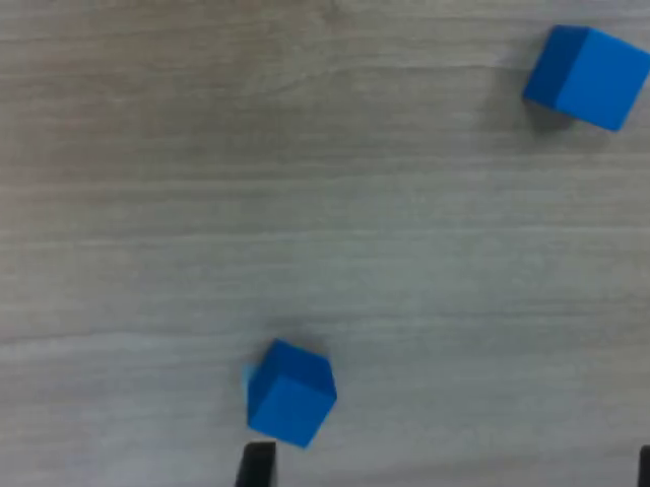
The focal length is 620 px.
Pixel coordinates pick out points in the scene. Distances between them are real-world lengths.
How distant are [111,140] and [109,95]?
0.015m

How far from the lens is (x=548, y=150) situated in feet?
0.754

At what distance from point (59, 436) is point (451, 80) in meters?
0.205

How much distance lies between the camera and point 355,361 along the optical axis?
10.02 inches

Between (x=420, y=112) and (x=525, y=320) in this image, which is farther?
(x=525, y=320)

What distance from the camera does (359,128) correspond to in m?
0.219

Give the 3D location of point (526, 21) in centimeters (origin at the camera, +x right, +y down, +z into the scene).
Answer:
(6.9, -7.6, 21.2)

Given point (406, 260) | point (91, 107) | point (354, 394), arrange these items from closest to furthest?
1. point (91, 107)
2. point (406, 260)
3. point (354, 394)

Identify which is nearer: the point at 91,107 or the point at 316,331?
the point at 91,107

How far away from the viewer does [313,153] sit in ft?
0.725

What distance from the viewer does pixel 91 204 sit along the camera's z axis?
0.720ft

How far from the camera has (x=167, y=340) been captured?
0.794 feet

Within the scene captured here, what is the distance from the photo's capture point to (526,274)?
0.248 m

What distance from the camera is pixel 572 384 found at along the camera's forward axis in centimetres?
27.0

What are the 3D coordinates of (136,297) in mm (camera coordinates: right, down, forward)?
(-70, 20, 234)

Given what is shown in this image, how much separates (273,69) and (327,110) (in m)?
0.023

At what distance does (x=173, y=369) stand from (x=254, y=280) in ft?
0.164

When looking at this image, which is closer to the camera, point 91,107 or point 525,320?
point 91,107

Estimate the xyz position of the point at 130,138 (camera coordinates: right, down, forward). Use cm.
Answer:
(-6.6, -3.6, 21.3)

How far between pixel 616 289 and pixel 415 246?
8.7 cm

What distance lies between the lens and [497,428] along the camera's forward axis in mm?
275

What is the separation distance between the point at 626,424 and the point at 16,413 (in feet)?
0.850

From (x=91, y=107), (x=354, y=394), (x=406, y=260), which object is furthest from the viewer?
(x=354, y=394)
